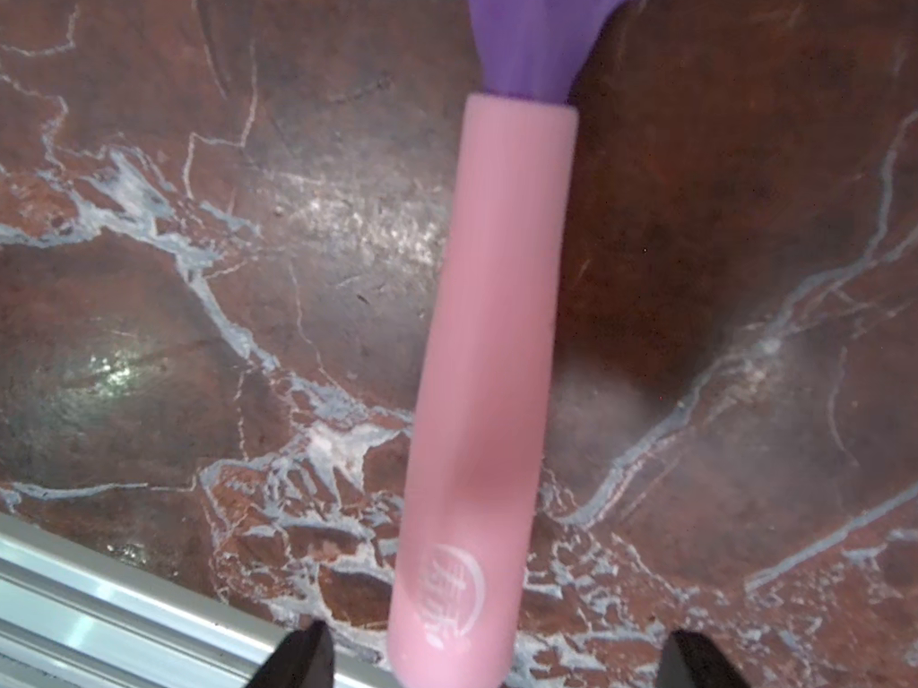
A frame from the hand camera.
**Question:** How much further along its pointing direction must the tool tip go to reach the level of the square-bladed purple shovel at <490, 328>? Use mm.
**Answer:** The square-bladed purple shovel at <490, 328>: 20 mm.

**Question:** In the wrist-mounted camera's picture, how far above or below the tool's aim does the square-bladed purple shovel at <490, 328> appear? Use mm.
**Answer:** The square-bladed purple shovel at <490, 328> is 43 mm up.

